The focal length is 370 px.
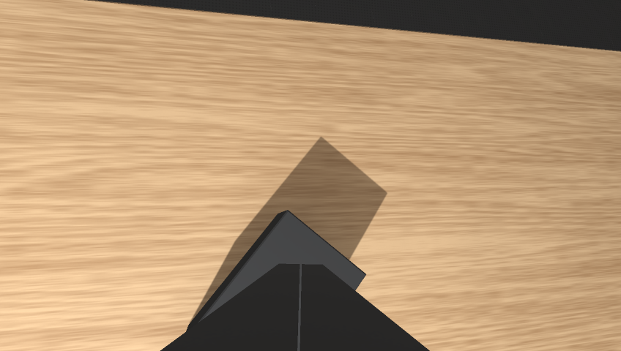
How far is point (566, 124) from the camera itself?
0.31 meters

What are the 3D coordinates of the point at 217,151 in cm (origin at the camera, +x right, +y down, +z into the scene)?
(-6.1, -1.6, 24.1)

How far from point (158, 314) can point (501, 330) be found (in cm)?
23.8

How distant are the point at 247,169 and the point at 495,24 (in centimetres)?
124.0

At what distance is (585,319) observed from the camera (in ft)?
0.94

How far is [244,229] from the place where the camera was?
0.24m

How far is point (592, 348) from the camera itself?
285 mm

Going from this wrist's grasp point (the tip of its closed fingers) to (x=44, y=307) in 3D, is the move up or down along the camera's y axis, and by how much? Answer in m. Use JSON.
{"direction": "down", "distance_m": 0.043}

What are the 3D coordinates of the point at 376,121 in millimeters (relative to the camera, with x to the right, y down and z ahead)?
(49, -40, 272)

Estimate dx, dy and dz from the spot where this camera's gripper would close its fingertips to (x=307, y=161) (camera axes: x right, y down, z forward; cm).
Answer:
(0.1, -4.1, 14.2)

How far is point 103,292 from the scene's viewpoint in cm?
21.3

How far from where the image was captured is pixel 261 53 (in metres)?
0.26

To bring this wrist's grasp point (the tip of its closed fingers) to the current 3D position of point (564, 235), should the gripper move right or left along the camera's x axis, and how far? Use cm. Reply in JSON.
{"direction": "right", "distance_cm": 20.7}

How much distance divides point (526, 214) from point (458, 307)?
3.70 inches

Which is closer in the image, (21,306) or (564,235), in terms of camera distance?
(21,306)

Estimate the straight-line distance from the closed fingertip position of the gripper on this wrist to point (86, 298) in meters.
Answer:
0.16

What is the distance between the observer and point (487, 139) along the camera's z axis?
0.960 feet

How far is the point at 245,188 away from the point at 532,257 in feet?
0.74

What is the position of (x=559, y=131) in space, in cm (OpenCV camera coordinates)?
(21.1, -3.7, 31.1)

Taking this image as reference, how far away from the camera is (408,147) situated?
0.28 metres

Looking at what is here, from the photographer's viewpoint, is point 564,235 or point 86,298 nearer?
point 86,298

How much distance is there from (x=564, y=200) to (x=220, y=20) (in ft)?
1.00

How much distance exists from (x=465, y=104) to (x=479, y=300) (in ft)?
0.49

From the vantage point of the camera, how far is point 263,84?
0.839 feet

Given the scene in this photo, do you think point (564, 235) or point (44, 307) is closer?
point (44, 307)
